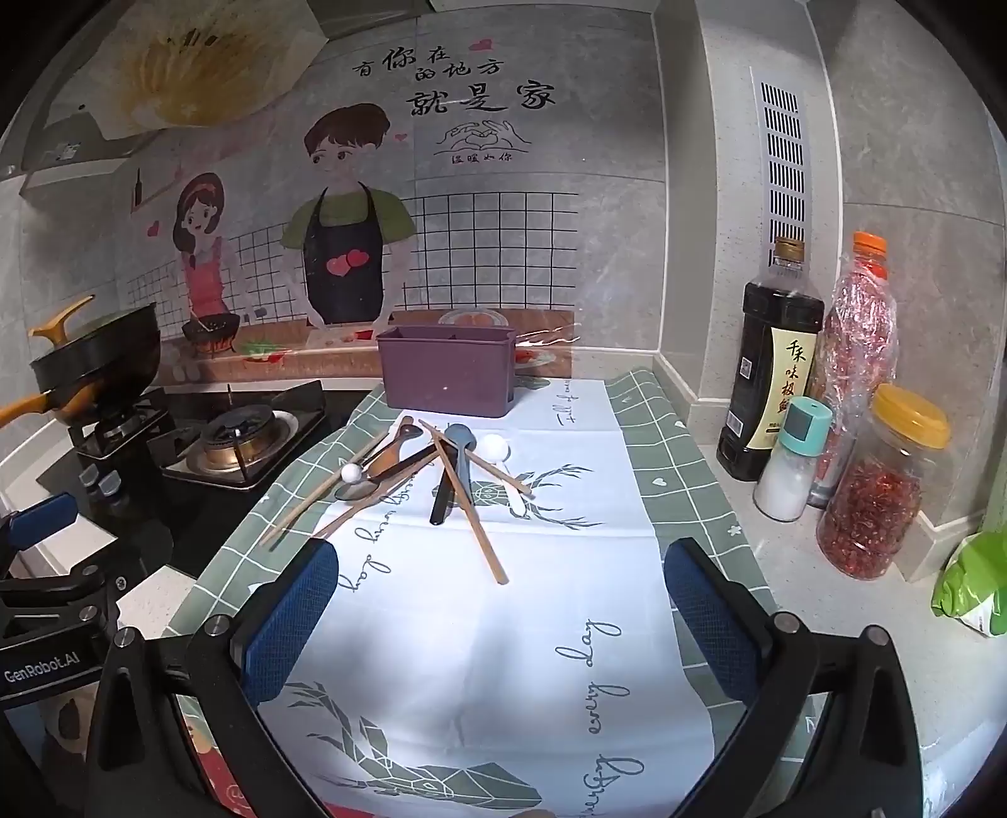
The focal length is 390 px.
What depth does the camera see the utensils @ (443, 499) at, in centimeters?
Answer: about 35.3 centimeters
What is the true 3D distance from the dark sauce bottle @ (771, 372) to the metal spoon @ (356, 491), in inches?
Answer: about 16.9 inches
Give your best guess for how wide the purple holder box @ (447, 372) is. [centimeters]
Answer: about 18.3 centimeters
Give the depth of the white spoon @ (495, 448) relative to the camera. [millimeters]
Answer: about 443 millimeters
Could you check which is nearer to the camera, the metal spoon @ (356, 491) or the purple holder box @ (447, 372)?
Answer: the metal spoon
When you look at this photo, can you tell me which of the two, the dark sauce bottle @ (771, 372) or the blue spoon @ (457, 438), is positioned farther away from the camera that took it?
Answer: the blue spoon
